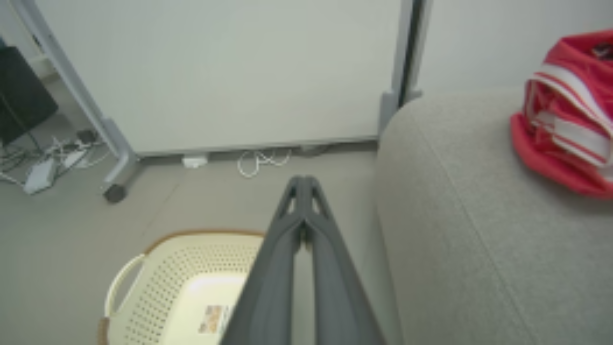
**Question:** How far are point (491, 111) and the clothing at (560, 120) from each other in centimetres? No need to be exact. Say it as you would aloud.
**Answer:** fifteen centimetres

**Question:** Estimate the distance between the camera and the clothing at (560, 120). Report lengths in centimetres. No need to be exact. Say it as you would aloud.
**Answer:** nineteen centimetres

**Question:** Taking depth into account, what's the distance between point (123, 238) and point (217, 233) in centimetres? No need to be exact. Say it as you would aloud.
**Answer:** forty-three centimetres

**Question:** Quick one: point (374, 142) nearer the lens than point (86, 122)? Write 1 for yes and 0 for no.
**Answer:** 1

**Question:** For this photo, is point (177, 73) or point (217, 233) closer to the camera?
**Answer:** point (217, 233)

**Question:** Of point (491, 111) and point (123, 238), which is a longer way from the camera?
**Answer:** point (123, 238)

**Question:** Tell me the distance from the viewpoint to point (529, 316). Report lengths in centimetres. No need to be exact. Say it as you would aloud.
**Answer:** sixteen centimetres

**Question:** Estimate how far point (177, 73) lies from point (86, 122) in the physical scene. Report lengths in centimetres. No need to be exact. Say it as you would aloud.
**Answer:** one hundred twelve centimetres

